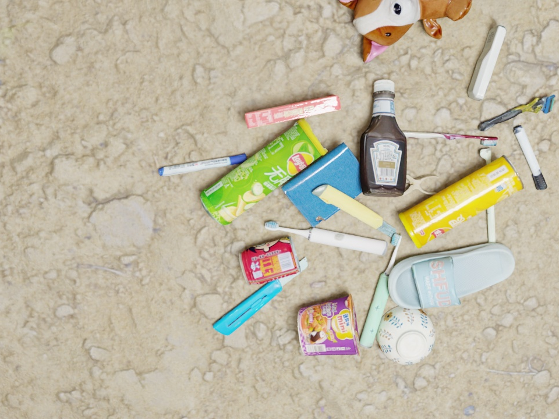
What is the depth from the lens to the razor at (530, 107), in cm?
96.0
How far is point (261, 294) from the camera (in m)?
0.951
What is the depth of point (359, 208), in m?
0.917
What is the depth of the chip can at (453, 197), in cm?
93.7
